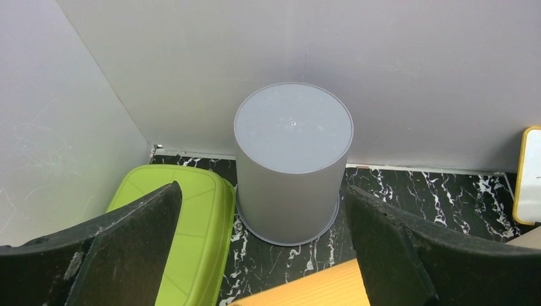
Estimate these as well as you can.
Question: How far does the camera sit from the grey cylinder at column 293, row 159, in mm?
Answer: ~407 millimeters

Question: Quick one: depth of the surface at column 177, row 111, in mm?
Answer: ~648 millimeters

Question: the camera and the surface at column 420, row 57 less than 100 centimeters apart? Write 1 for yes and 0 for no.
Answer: 1

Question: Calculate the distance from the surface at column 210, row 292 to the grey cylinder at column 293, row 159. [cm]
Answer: ~31.3 centimeters

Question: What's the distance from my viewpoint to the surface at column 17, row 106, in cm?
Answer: ~39.7 centimeters

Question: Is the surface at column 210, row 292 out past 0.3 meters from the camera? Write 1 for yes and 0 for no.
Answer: 1

